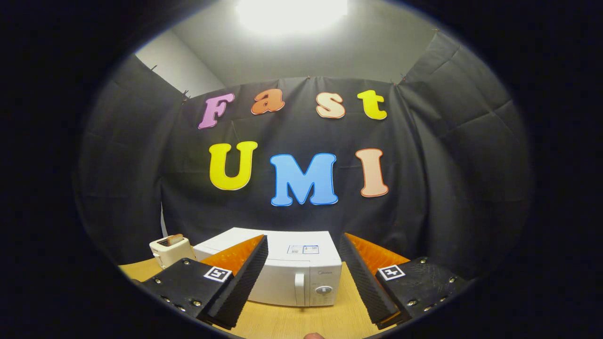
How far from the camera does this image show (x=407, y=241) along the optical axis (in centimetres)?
63.6

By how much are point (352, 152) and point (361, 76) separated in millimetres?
2091

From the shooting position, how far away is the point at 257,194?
79.2cm

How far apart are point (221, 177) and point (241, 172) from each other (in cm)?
13.8

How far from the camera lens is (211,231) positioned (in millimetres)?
740

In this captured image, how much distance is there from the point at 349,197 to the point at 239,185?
1.979 ft

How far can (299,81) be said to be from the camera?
3.076 ft

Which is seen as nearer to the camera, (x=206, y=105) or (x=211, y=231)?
(x=211, y=231)

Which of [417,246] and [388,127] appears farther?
[388,127]

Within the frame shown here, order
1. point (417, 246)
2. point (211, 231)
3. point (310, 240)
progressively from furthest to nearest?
point (211, 231) → point (417, 246) → point (310, 240)

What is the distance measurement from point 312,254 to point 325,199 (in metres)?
0.444

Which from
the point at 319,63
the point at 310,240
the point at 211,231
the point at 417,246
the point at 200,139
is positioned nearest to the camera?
the point at 310,240

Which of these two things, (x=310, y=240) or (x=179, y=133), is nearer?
(x=310, y=240)

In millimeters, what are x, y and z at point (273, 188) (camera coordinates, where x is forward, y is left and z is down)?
(797, 167, 76)

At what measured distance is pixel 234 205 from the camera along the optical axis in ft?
2.560

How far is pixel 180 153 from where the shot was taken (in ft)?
2.716

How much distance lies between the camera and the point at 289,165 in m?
0.813

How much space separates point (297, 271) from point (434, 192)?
29.86 inches

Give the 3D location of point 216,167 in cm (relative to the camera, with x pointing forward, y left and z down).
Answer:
(82.1, 53.4, -5.3)

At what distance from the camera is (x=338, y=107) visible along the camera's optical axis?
875 millimetres

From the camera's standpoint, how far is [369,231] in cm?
72.7

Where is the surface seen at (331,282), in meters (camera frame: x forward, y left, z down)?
(0.279, -0.061, 0.294)

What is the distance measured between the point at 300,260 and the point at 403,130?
938mm
